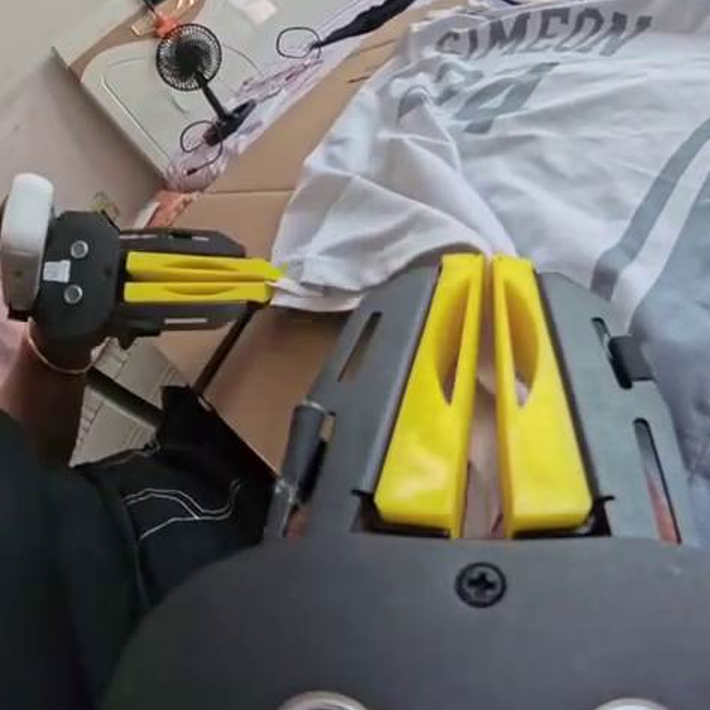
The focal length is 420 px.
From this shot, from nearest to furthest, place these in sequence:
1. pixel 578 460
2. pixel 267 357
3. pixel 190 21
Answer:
1. pixel 578 460
2. pixel 267 357
3. pixel 190 21

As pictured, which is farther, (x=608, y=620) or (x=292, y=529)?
(x=292, y=529)

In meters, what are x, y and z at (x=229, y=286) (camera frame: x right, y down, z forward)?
(-0.077, -0.039, 0.257)

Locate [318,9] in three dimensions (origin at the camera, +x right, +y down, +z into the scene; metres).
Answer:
(-0.238, -1.300, 1.310)

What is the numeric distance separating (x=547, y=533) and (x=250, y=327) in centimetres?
32.1

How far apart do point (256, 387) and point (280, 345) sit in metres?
0.035

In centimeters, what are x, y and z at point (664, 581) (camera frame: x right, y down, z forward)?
(3.6, 3.2, 4.1)

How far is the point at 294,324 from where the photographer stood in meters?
0.317

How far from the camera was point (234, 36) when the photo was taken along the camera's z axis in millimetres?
1193

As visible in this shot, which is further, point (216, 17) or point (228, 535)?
point (216, 17)

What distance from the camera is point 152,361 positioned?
1.096 m

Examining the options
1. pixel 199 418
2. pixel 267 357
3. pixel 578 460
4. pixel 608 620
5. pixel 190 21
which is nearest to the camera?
pixel 608 620

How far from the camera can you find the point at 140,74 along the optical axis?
1.092m

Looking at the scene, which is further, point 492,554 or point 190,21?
point 190,21

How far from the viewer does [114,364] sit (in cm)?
105.5

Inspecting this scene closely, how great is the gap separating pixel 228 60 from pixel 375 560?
1592mm

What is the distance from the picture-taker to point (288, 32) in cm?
127.9

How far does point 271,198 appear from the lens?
1.663 feet

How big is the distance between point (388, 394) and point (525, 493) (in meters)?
0.031

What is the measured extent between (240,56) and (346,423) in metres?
1.582

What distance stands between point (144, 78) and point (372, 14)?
2.479ft

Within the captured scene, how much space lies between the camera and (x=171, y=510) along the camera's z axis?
33.0 centimetres

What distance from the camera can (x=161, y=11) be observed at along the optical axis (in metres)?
1.046
